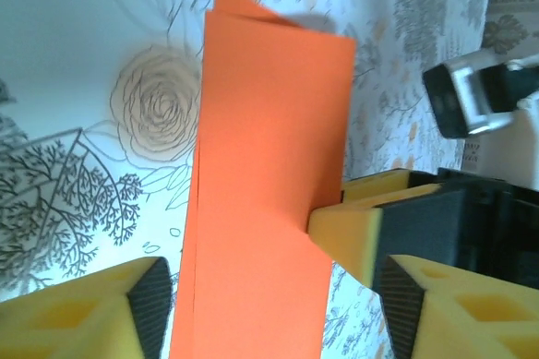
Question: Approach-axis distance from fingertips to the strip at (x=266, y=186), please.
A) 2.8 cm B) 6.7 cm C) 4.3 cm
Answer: B

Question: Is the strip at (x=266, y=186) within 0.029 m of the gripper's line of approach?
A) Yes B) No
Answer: A

